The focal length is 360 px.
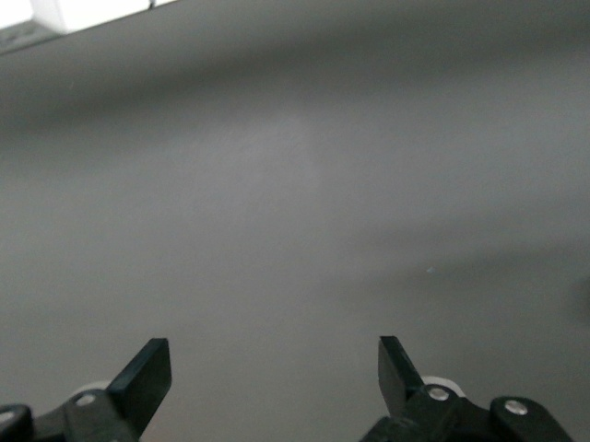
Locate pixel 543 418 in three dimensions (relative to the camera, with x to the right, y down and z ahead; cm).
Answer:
(6.4, 5.0, 9.2)

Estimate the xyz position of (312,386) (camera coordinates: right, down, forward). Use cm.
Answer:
(2.3, 26.5, 58.4)

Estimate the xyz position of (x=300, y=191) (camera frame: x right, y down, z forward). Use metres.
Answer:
(0.005, -0.051, 0.541)

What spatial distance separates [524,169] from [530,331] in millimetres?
242

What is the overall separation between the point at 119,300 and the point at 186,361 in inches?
6.08

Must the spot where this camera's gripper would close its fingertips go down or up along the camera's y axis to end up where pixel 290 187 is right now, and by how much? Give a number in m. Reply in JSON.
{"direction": "up", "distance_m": 0.119}

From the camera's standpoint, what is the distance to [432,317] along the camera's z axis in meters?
0.545

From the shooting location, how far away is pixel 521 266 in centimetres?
51.9

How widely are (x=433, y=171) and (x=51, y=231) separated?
0.627 metres

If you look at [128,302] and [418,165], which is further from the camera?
[128,302]

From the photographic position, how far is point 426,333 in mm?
549

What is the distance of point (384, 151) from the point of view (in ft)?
1.700

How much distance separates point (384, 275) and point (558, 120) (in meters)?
0.320

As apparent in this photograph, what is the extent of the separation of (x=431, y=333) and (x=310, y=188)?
0.958 feet

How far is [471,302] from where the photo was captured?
0.535 m

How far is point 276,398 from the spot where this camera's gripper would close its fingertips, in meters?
0.488

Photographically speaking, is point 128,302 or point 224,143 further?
point 128,302

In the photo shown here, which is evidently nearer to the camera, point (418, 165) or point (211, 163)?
point (418, 165)

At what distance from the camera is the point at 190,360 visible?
1.983 feet

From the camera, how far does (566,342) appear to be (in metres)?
0.527

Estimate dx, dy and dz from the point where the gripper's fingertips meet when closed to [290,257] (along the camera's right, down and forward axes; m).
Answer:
(-0.001, -0.012, 0.393)

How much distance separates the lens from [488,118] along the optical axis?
0.495 metres

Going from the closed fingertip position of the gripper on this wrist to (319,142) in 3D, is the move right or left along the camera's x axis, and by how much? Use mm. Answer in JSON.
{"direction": "right", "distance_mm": 42}

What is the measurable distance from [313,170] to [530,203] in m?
0.313

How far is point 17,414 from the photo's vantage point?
3.90 inches
